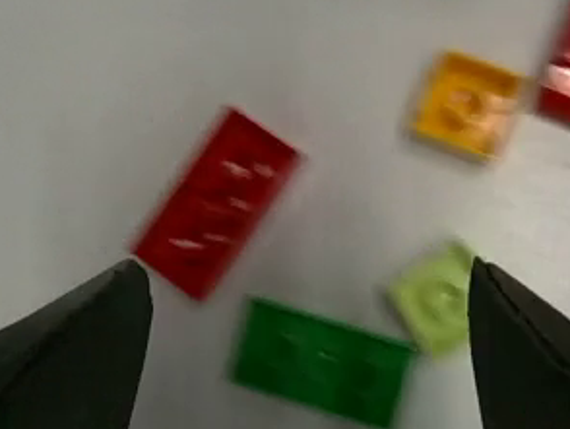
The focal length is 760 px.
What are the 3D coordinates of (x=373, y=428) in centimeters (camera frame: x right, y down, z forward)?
(3.3, 7.9, 28.3)

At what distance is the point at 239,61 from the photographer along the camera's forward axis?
303 millimetres

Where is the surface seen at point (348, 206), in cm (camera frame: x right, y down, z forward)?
(2.4, -0.3, 29.1)

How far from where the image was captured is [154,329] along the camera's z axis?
0.984 ft

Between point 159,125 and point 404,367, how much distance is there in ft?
0.439

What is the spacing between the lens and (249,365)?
28.4 cm

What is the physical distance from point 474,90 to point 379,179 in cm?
4.9

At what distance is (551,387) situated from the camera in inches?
3.77

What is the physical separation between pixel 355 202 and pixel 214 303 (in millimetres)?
67

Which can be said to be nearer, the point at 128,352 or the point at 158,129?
the point at 128,352

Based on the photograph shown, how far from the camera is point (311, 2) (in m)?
0.300

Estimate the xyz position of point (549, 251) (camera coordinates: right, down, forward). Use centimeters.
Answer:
(9.9, 1.4, 27.7)

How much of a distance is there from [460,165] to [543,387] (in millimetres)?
194

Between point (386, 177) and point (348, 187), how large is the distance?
0.015 m

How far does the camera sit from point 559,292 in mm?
276

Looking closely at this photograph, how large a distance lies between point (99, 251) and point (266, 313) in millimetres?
73

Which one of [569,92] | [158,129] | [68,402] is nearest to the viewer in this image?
[68,402]

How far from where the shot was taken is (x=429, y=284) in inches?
10.49

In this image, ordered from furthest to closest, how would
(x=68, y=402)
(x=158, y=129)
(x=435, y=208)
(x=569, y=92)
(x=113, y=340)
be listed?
(x=158, y=129)
(x=435, y=208)
(x=569, y=92)
(x=113, y=340)
(x=68, y=402)

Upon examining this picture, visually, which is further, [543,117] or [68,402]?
[543,117]

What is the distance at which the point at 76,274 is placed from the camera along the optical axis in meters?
0.307

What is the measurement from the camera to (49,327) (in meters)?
0.110

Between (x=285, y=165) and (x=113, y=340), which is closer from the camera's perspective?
(x=113, y=340)
